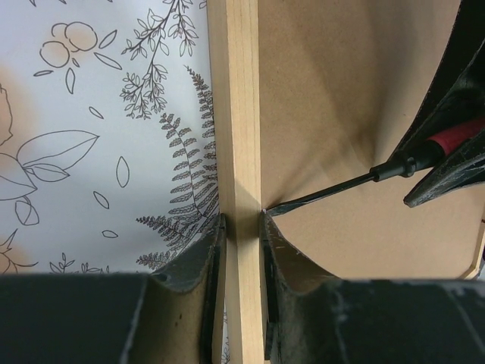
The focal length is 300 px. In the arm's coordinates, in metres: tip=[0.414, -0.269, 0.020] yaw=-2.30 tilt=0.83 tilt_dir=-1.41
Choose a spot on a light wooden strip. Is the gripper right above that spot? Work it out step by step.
Light wooden strip: at (233, 18)
Spot straight below the gripper: (242, 222)
Offset right in the picture ≈ -0.008 m
Offset up in the picture ≈ 0.090 m
Picture right, in the arm's axes = (cos(yaw), sin(yaw)) = (cos(-2.30), sin(-2.30)) = (-0.666, -0.746)
Picture up, in the arm's axes = (-sin(yaw), cos(yaw)) = (0.746, -0.666)
Move = offset right × picture right + offset up × picture up = -0.008 × (-0.666, -0.746) + 0.090 × (0.746, -0.666) = (0.072, -0.054) m
Target = tip + move = (0.414, -0.269) + (0.072, -0.054) = (0.486, -0.323) m
Distance to move = √(0.072² + (-0.054)²) = 0.090 m
Lined up (within 0.02 m)? 0.090 ≥ 0.02, so no
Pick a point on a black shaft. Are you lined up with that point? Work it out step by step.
Black shaft: at (283, 208)
Spot straight below the gripper: (242, 222)
Offset right in the picture ≈ 0.029 m
Offset up in the picture ≈ 0.000 m
Picture right, in the arm's axes = (cos(yaw), sin(yaw)) = (cos(-2.30), sin(-2.30)) = (-0.666, -0.746)
Picture up, in the arm's axes = (-sin(yaw), cos(yaw)) = (0.746, -0.666)
Move = offset right × picture right + offset up × picture up = 0.029 × (-0.666, -0.746) + 0.000 × (0.746, -0.666) = (-0.019, -0.022) m
Target = tip + move = (0.414, -0.269) + (-0.019, -0.022) = (0.395, -0.291) m
Distance to move = √((-0.019)² + (-0.022)²) = 0.029 m
Lined up (within 0.02 m)? 0.029 ≥ 0.02, so no
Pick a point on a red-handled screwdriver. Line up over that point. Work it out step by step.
Red-handled screwdriver: at (425, 155)
Spot straight below the gripper: (242, 222)
Offset right in the picture ≈ 0.101 m
Offset up in the picture ≈ 0.029 m
Picture right, in the arm's axes = (cos(yaw), sin(yaw)) = (cos(-2.30), sin(-2.30)) = (-0.666, -0.746)
Picture up, in the arm's axes = (-sin(yaw), cos(yaw)) = (0.746, -0.666)
Move = offset right × picture right + offset up × picture up = 0.101 × (-0.666, -0.746) + 0.029 × (0.746, -0.666) = (-0.046, -0.095) m
Target = tip + move = (0.414, -0.269) + (-0.046, -0.095) = (0.368, -0.364) m
Distance to move = √((-0.046)² + (-0.095)²) = 0.106 m
Already lined up (within 0.02 m)? 0.106 ≥ 0.02, so no
